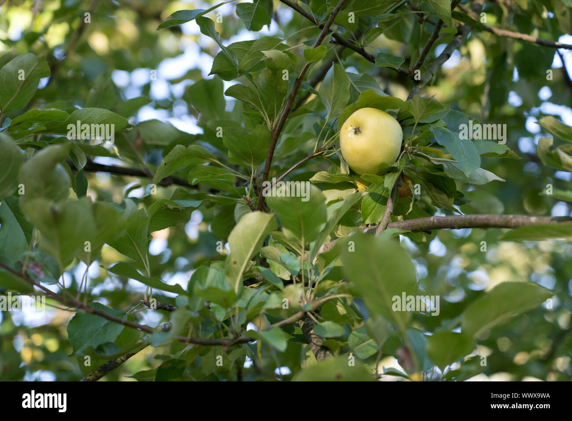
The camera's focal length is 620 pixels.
viewer distance to the green leaf at x=502, y=306 (m) = 0.495
the yellow apple camera distance (m) = 0.670
depth margin the thin twig at x=387, y=210 over the spot at pixel x=207, y=279 (m) = 0.116
3D dist the spot at pixel x=355, y=149 to the thin twig at x=387, y=210 (m) = 0.078
